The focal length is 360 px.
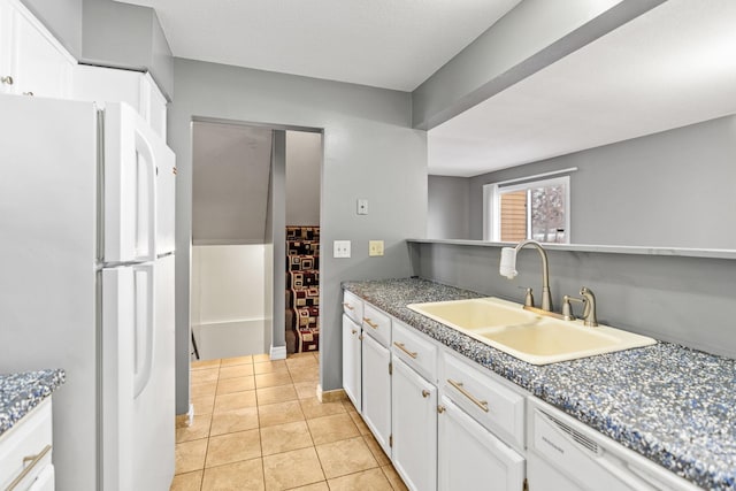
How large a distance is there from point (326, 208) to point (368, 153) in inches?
20.0

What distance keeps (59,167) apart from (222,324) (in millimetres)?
3609

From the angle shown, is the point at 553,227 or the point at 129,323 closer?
the point at 129,323

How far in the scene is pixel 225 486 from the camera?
171 centimetres

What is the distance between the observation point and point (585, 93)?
2594 millimetres

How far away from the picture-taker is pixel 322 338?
2531mm

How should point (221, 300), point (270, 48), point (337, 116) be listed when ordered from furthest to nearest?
point (221, 300)
point (337, 116)
point (270, 48)

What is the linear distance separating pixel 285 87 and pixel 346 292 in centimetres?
142

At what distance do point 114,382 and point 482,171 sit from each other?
564cm

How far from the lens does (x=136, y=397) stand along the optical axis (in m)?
1.15

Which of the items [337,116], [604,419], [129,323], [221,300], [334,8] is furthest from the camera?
[221,300]

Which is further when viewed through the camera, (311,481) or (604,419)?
(311,481)

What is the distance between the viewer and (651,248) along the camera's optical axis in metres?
1.20

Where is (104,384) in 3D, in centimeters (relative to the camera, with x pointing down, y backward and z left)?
(39, -101, 74)

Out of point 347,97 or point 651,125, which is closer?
point 347,97

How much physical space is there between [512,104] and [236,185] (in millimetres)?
2748

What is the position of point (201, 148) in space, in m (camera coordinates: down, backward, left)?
(-0.93, -3.47, 1.60)

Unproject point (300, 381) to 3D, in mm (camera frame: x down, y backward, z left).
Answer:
(1083, -2877, 537)

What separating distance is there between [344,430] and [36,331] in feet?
5.52

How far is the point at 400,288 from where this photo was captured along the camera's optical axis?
7.39 ft

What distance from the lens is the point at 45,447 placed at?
882 mm

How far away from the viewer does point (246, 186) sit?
384 centimetres

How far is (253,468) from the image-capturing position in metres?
1.84
